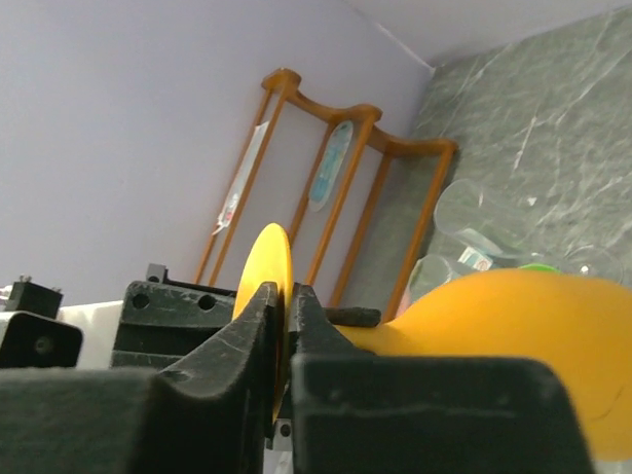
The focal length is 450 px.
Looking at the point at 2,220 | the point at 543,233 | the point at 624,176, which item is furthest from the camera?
the point at 2,220

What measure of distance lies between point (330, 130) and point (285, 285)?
709 mm

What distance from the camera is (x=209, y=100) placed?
0.74m

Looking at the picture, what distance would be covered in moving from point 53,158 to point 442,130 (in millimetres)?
639

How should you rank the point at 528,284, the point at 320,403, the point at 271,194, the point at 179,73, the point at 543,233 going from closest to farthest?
the point at 320,403, the point at 528,284, the point at 543,233, the point at 179,73, the point at 271,194

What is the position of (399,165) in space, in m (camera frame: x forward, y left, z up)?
(0.857, -0.159, 0.138)

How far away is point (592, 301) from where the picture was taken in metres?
0.18

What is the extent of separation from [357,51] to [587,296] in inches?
29.98

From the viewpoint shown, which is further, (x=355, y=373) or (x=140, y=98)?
(x=140, y=98)

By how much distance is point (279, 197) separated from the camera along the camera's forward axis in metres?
0.80

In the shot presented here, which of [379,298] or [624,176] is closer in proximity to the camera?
[624,176]

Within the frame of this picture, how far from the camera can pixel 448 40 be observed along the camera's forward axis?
0.80m

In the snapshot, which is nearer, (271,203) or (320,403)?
(320,403)

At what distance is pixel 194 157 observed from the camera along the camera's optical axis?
0.74 m

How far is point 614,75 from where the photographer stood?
54.8cm

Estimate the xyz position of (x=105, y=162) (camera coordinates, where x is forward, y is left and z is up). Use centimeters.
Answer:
(68.2, 32.8, 11.5)

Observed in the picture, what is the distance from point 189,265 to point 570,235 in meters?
0.57

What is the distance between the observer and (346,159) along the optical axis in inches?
29.21

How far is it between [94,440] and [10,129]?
0.75 m

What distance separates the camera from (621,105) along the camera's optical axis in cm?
52.8

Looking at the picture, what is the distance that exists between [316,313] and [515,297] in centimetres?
10.2

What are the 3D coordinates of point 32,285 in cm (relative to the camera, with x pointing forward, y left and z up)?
(20.3, 13.2, -2.2)

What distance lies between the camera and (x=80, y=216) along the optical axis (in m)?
0.68
